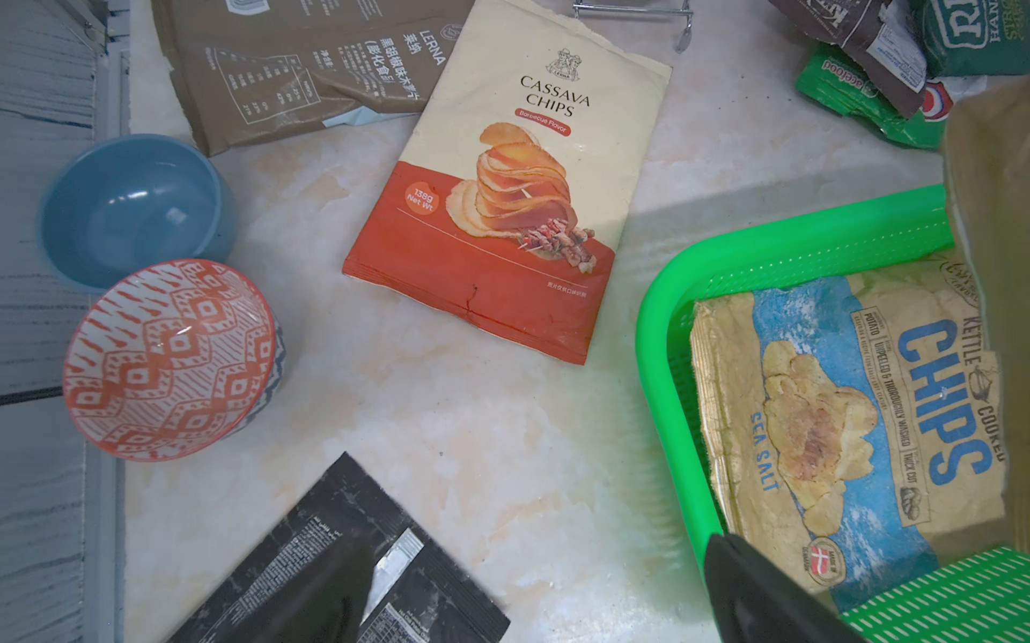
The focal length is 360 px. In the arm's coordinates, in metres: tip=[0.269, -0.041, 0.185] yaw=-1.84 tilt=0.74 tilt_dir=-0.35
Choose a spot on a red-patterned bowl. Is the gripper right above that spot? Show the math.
Red-patterned bowl: pixel (167, 357)
Spot straight below the gripper: (508, 481)
Error right in the picture ~ -0.228 m
Error up in the picture ~ 0.077 m
Picture right, in the arm's axes = (cos(yaw), sin(yaw)) = (cos(-1.84), sin(-1.84)) = (-0.266, -0.964)
Picture up, in the arm's axes = (-sin(yaw), cos(yaw)) = (0.964, -0.266)
Move = error right * picture right + error up * picture up = -0.228 * (-0.266, -0.964) + 0.077 * (0.964, -0.266) = (0.135, 0.199) m
Target = tip + move = (0.269, -0.041) + (0.135, 0.199) = (0.404, 0.158) m
Length of the move = sqrt(0.135**2 + 0.199**2) = 0.240 m
Lined up (within 0.02 m)? 0.240 >= 0.02, so no
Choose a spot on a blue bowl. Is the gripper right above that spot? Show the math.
Blue bowl: pixel (134, 211)
Spot straight below the gripper: (508, 481)
Error right in the picture ~ -0.282 m
Error up in the picture ~ 0.184 m
Picture right, in the arm's axes = (cos(yaw), sin(yaw)) = (cos(-1.84), sin(-1.84)) = (-0.266, -0.964)
Picture up, in the arm's axes = (-sin(yaw), cos(yaw)) = (0.964, -0.266)
Move = error right * picture right + error up * picture up = -0.282 * (-0.266, -0.964) + 0.184 * (0.964, -0.266) = (0.252, 0.223) m
Target = tip + move = (0.269, -0.041) + (0.252, 0.223) = (0.521, 0.182) m
Length of the move = sqrt(0.252**2 + 0.223**2) = 0.337 m
Lined up (within 0.02 m)? 0.337 >= 0.02, so no
